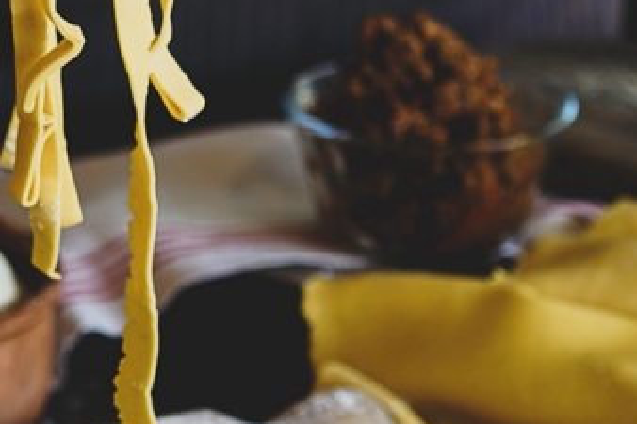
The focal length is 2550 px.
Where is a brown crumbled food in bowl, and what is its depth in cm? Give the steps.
Pixel: (428, 142)
Edges: (383, 16), (468, 251)
Size in the image = sqrt((468 - 383)**2 + (251 - 16)**2) = 250 px
Actual size ~ 12.0 cm
Depth = focal length * actual size / size in the image = 2550 * 12.0 / 250 = 122.4 cm
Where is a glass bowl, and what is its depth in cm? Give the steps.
Pixel: (428, 178)
Edges: (308, 170), (538, 181)
Size in the image = sqrt((538 - 308)**2 + (181 - 170)**2) = 230 px
Actual size ~ 11.0 cm
Depth = focal length * actual size / size in the image = 2550 * 11.0 / 230 = 122.0 cm
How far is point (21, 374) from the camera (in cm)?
108.8
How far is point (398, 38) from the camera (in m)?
1.24
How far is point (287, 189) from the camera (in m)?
1.32
